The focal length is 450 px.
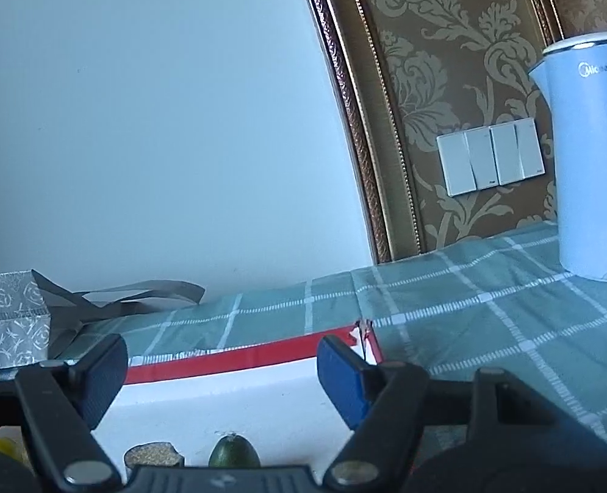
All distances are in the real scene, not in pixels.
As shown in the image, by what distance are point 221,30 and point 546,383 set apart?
0.673 m

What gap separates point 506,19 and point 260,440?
0.678 metres

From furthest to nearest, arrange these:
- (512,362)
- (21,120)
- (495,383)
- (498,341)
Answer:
1. (21,120)
2. (498,341)
3. (512,362)
4. (495,383)

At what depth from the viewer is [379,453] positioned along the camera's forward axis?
0.212ft

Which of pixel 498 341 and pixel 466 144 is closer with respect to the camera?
pixel 498 341

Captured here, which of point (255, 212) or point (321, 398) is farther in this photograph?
point (255, 212)

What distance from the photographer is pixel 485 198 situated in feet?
2.165

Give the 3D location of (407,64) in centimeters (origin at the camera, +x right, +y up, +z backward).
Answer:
(16.0, 26.1, -61.7)

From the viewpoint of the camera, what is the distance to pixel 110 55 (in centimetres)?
68.6

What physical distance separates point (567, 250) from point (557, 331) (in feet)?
0.458

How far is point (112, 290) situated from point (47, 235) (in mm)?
294

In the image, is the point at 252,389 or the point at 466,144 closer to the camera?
the point at 252,389

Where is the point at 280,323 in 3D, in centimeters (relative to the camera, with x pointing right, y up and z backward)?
(-2.3, -8.2, -48.5)

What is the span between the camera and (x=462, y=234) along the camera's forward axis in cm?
67.0

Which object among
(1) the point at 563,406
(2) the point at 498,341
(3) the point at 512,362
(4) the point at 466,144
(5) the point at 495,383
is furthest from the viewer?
(4) the point at 466,144

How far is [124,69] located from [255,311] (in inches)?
18.83

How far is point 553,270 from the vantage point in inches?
17.17

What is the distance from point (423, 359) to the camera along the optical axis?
0.347m

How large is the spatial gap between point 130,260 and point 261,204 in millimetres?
254

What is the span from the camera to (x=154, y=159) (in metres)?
0.726

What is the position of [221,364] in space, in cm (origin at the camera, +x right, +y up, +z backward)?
(-6.5, -9.7, -36.0)

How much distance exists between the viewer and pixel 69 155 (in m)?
0.723

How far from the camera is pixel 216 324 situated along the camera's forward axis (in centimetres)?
52.0
